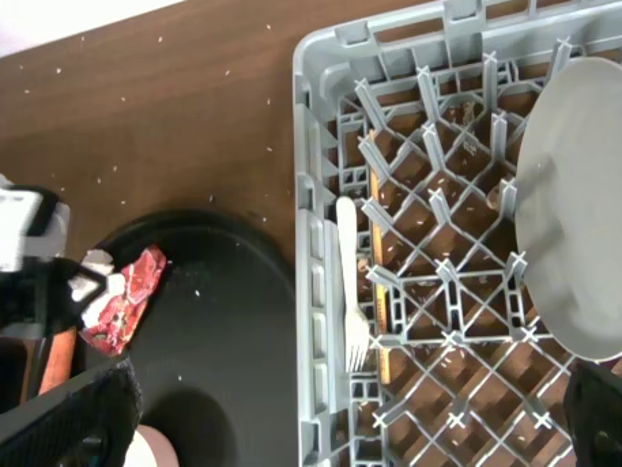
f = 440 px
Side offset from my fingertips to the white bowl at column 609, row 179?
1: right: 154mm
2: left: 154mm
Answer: 1
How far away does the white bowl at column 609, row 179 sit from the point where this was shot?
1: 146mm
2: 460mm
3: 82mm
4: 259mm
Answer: 4
